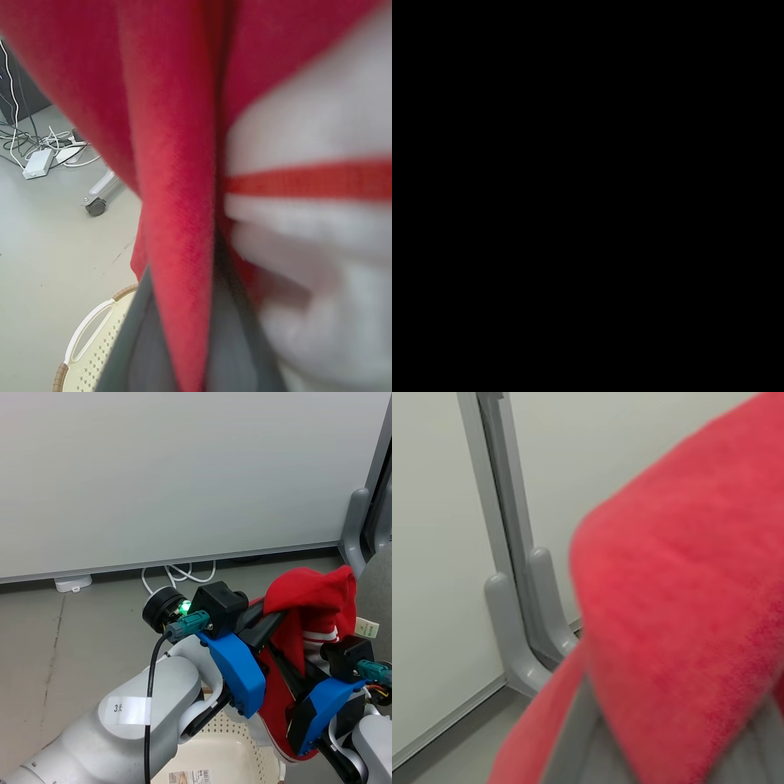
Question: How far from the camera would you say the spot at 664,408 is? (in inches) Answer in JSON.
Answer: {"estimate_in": 39.3}

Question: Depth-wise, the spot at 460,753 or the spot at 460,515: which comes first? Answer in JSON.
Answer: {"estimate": "spot at 460,515"}

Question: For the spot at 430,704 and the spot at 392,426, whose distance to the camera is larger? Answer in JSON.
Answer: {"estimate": "spot at 430,704"}

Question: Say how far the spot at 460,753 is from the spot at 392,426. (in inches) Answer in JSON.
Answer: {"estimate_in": 19.1}

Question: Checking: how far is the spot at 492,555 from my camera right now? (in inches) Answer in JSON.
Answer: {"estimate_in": 33.4}

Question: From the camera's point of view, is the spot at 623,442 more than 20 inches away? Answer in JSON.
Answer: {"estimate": true}

